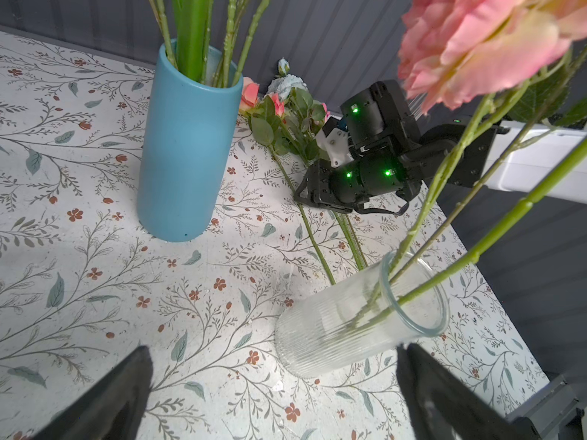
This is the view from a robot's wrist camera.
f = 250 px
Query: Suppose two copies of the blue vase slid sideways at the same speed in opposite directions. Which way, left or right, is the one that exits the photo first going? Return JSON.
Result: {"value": "left"}
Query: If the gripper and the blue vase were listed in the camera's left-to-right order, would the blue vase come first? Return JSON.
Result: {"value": "yes"}
